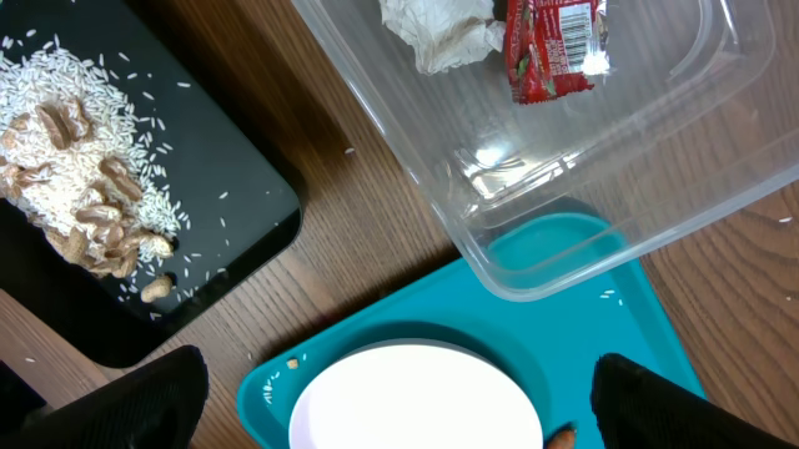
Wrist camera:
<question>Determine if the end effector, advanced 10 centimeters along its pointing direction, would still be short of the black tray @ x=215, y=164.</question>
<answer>yes</answer>
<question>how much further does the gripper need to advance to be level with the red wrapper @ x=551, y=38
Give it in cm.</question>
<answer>14.8 centimeters</answer>
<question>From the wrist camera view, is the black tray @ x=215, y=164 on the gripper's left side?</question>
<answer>yes</answer>
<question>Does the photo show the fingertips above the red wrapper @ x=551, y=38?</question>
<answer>no</answer>
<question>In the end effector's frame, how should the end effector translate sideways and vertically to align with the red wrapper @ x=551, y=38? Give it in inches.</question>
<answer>right: 2.9 inches; up: 2.7 inches</answer>
